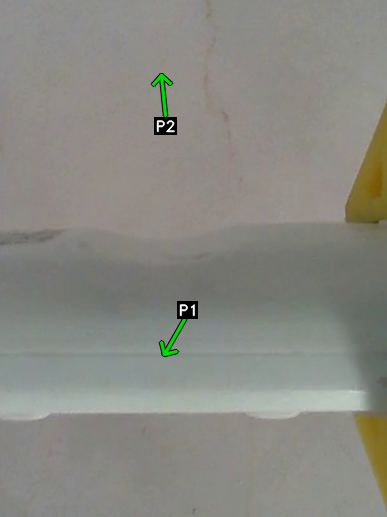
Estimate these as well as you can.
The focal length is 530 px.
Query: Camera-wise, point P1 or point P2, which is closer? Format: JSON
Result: {"value": "point P1"}
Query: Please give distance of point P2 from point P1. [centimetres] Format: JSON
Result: {"value_cm": 21.5}
